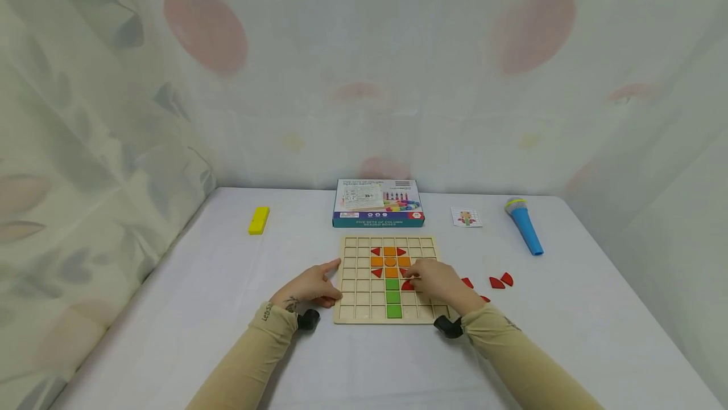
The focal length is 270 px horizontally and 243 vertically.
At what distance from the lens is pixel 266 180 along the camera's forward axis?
2.603 ft

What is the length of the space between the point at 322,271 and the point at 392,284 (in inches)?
5.70

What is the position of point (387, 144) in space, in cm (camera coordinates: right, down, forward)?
(4.1, -17.6, 70.6)

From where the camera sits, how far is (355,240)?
2.075 feet

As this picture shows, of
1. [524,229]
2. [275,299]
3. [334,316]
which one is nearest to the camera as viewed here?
[275,299]

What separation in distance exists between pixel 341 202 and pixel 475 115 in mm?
402

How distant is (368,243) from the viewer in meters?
0.627

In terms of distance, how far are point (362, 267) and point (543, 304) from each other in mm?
362

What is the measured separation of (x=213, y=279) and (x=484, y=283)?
1.870 ft

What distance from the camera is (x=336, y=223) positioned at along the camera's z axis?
2.164 ft

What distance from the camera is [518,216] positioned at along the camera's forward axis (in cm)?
68.5

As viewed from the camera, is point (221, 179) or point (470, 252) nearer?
point (470, 252)

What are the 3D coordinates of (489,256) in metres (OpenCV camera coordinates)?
(0.271, 0.132, 0.613)

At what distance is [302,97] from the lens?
60.8 cm

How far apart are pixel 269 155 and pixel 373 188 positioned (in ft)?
0.983

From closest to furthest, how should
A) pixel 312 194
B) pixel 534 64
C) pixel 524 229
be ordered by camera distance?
1. pixel 534 64
2. pixel 524 229
3. pixel 312 194

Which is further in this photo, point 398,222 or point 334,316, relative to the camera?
point 398,222

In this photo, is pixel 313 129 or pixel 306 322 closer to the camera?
pixel 306 322

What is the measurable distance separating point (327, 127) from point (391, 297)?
0.465 meters

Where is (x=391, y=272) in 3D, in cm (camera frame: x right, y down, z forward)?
(4.3, 16.0, 57.0)

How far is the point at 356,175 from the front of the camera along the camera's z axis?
78.4 centimetres

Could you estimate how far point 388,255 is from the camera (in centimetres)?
60.7

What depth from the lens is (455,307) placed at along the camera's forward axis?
43.1cm
